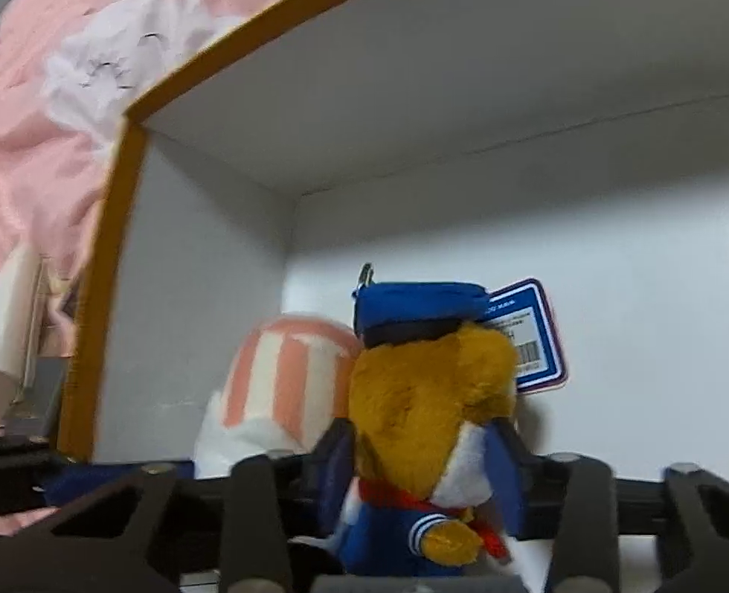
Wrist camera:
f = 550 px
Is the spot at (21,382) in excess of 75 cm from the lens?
no
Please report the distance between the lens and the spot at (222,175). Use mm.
I'd estimate 273 mm.
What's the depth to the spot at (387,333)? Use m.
Roughly 0.179 m from the viewpoint.
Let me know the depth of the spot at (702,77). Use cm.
I'd say 16.0 cm.
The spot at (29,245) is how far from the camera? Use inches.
Looks like 15.9 in.
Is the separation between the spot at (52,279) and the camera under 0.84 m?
yes
